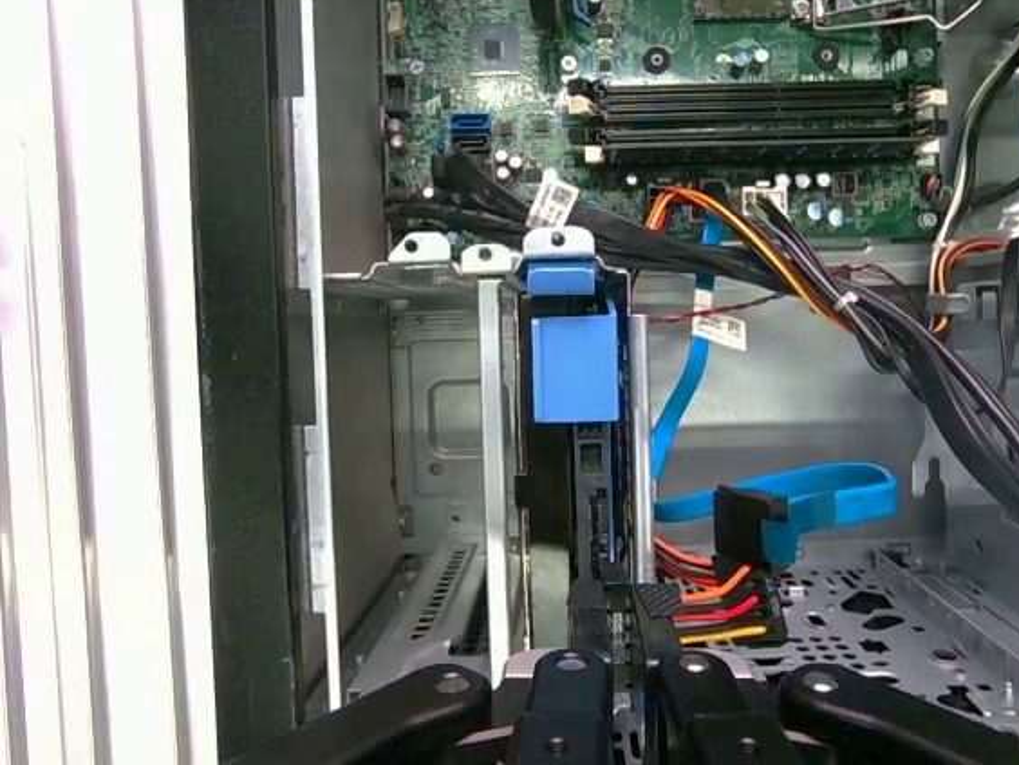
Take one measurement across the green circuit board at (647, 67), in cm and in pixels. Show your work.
Actual size ≈ 24.6 cm
Edges: (383, 67), (938, 67)
Size in pixels = 938 - 383 = 555 px
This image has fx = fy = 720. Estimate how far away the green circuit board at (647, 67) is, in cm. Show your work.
Distance = focal length × actual size / size in pixels = 720 × 24.6 / 555 = 31.9 cm
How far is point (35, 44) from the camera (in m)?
0.335
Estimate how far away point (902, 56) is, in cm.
31.6
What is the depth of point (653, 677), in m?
0.117
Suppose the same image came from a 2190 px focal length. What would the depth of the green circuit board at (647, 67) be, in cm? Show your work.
Distance = focal length × actual size / size in pixels = 2190 × 24.6 / 555 = 97.1 cm
